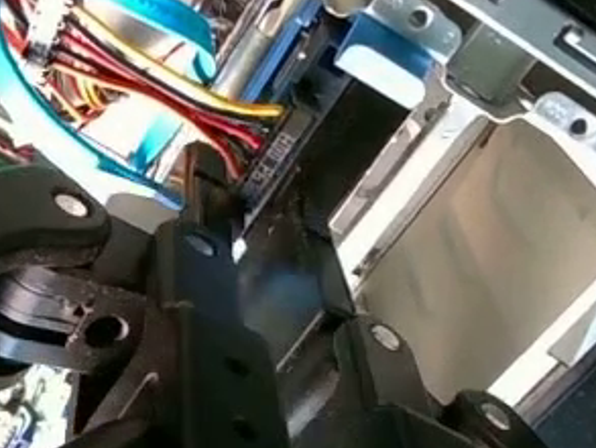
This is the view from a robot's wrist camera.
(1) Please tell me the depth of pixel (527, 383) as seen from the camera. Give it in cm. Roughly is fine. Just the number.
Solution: 17
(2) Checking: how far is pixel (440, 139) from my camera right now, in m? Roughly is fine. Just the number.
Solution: 0.16
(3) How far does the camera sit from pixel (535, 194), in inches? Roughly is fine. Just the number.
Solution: 9
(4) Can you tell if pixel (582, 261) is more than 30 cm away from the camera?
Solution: Nope
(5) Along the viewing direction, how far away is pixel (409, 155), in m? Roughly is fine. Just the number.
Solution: 0.16
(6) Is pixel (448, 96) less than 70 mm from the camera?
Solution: Nope
